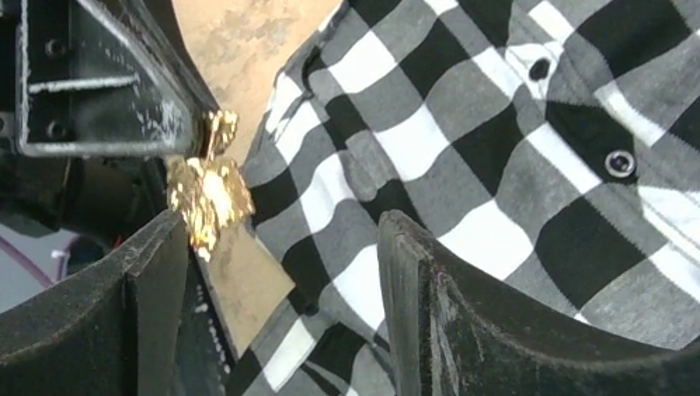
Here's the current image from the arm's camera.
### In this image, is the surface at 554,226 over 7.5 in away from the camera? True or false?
true

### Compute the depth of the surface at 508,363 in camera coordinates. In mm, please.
66 mm

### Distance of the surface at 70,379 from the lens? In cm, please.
6.7 cm

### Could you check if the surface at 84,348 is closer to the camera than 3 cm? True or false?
false

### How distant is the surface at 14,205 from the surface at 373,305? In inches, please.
10.6 in

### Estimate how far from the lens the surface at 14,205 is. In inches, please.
16.0 in

